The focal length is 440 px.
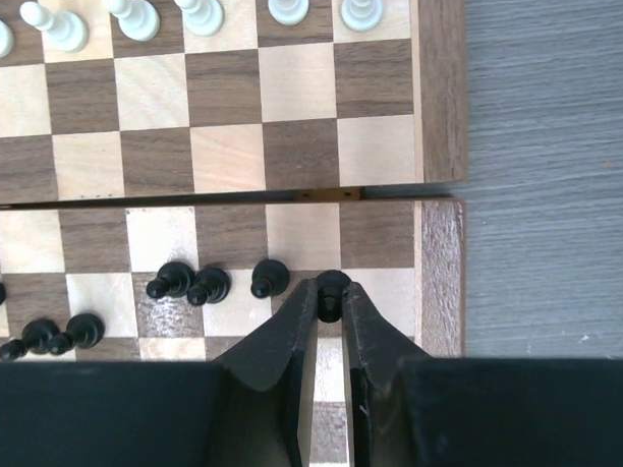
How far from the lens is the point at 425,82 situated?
17.2 cm

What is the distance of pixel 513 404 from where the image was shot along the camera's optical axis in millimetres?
31

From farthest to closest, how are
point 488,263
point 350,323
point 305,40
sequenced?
1. point 488,263
2. point 305,40
3. point 350,323

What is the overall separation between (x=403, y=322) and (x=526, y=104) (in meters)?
0.112

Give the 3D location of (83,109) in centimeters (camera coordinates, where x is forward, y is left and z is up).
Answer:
(19.1, 9.6, 5.2)

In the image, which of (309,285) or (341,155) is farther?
(341,155)

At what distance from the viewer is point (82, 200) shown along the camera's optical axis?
0.658 ft

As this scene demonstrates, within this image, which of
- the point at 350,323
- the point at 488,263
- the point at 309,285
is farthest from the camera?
the point at 488,263

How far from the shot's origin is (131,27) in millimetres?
180

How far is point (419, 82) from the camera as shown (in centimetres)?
17.2

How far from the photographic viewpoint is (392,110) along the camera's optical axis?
0.175 meters

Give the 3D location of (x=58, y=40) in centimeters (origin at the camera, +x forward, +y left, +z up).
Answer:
(18.3, 10.1, 7.8)

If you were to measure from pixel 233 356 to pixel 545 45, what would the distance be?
0.191m

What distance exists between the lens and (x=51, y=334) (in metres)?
0.198

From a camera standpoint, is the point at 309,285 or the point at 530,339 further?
the point at 530,339

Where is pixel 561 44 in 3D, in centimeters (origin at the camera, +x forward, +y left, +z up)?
(18.8, -11.1, 8.4)

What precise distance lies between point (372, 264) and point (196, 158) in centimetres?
8.5

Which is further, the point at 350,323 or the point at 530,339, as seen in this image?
the point at 530,339

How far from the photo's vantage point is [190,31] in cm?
18.2

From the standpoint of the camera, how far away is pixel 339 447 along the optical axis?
19.5 centimetres

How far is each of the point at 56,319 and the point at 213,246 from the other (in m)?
0.081

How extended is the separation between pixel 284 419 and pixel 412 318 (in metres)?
0.128

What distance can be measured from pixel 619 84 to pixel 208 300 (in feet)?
0.666
